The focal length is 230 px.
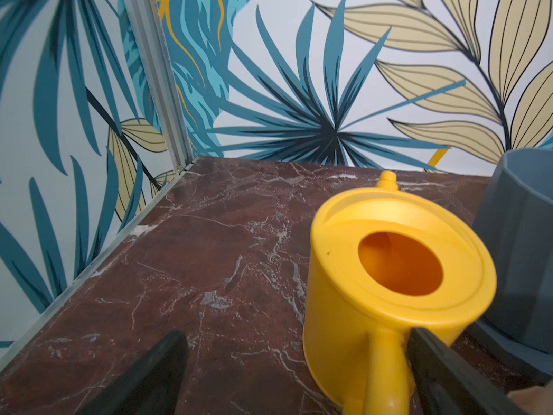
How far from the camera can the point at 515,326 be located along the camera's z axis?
0.560 feet

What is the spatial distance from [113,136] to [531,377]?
0.53m

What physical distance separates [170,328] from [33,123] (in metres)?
0.25

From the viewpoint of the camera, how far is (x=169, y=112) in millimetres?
444

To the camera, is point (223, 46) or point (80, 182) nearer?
point (80, 182)

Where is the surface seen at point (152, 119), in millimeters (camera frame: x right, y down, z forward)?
(-223, -149, 444)

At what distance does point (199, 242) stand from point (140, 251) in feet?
0.21

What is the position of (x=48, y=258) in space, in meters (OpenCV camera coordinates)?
(-0.258, 0.055, 0.290)

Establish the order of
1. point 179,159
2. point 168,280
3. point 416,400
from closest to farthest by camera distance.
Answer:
point 416,400, point 168,280, point 179,159

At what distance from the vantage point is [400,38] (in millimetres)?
346

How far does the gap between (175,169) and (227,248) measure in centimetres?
29.5

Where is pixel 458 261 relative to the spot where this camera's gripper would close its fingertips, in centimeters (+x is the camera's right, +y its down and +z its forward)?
(8.1, -2.5, 1.1)

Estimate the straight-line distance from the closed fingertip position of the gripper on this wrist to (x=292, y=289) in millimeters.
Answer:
147

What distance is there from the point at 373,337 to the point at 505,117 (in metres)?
0.51

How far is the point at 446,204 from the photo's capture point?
33.8cm

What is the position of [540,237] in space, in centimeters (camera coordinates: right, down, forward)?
(17.3, 1.9, 13.6)

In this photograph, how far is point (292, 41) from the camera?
0.38 meters

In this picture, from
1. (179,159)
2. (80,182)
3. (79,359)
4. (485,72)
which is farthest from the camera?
(179,159)

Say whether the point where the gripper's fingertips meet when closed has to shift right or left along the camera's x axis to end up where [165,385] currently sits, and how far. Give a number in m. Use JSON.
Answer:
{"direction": "left", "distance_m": 0.048}

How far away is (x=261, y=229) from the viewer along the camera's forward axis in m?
0.31

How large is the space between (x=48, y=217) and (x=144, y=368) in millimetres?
303

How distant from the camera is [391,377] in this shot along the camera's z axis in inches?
3.01

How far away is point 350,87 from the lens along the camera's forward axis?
0.40 metres

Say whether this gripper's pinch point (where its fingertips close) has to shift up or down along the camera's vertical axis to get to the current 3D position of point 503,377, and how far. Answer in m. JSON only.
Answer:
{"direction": "down", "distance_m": 0.075}

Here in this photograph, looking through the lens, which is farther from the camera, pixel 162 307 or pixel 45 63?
pixel 45 63

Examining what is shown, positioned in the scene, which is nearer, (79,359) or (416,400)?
(416,400)

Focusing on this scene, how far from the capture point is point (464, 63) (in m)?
0.35
